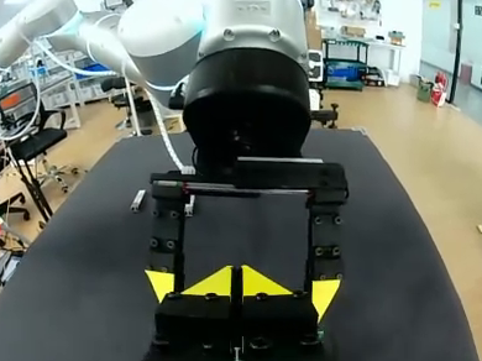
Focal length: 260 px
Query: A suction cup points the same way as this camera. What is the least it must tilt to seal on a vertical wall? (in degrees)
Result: 35 deg
